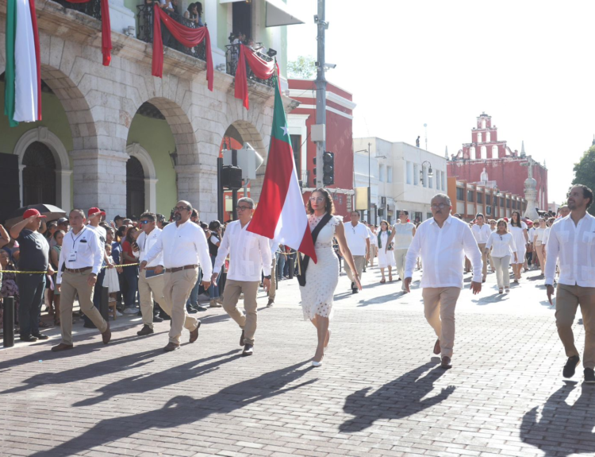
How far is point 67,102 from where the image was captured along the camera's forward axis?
1537cm

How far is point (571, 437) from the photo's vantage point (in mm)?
4914

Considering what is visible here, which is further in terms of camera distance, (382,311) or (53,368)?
(382,311)

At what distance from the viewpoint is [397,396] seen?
20.1 ft

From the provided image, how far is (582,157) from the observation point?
253 ft

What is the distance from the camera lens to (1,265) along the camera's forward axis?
9695 millimetres

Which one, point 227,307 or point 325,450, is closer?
point 325,450

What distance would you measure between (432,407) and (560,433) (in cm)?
107

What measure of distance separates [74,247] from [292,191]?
2782 millimetres

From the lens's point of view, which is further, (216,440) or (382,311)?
(382,311)

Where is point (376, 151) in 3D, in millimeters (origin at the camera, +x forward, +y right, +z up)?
(52969, 5796, 5650)

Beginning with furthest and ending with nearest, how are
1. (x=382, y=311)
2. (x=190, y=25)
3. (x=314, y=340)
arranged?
(x=190, y=25) > (x=382, y=311) > (x=314, y=340)

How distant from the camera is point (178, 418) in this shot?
551 centimetres

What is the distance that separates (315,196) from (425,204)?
55738mm

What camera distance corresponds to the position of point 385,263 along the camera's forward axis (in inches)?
798

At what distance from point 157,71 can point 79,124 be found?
2.33 m

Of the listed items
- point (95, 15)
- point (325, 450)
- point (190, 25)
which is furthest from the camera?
point (190, 25)

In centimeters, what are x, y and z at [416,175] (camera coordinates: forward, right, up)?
(5972, 988, 440)

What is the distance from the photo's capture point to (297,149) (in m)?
37.3

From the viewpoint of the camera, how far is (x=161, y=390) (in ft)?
21.3

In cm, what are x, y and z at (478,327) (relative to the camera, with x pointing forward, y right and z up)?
(1044, 262, -142)

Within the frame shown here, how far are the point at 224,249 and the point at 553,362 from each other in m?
3.96

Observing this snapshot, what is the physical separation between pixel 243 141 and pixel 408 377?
17247 mm
